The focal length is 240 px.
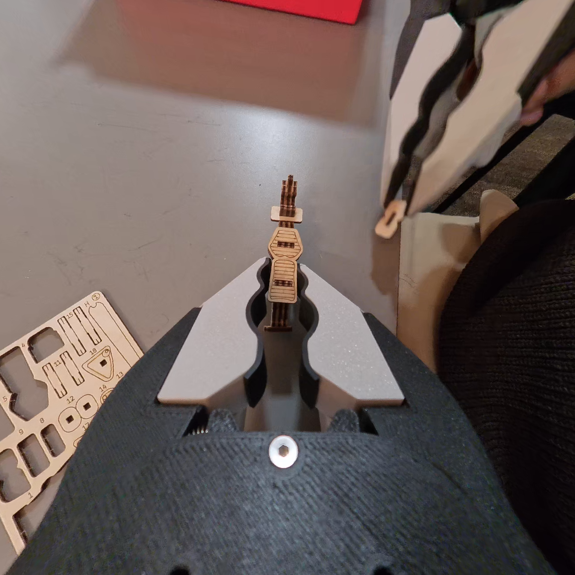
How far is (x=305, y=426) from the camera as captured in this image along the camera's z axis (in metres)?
0.14

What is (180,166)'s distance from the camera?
0.619ft

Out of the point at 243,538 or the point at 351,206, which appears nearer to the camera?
the point at 243,538

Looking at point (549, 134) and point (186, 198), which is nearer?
point (186, 198)

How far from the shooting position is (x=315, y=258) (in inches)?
6.79

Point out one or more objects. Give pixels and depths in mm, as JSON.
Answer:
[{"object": "pale laser-cut plywood sheet", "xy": [56, 389], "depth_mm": 135}, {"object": "slim layered wooden model assembly", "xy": [284, 264], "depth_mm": 128}, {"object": "grey tabletop", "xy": [155, 155], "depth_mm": 190}]

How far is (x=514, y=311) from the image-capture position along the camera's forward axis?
0.16m

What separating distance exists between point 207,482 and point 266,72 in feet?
0.98

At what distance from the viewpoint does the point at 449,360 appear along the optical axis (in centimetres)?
19.4

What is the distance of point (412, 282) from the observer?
0.821 feet

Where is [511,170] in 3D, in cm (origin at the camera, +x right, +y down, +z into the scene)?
(107.8, -56.0, 115.9)

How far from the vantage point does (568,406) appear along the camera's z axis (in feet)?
0.42

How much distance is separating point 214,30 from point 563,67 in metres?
0.28

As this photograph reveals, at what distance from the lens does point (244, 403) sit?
0.232ft

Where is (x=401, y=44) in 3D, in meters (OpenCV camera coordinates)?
(0.069, -0.148, 0.147)

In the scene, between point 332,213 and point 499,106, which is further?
point 332,213

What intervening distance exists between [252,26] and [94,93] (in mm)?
168

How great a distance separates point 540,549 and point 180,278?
0.28 metres
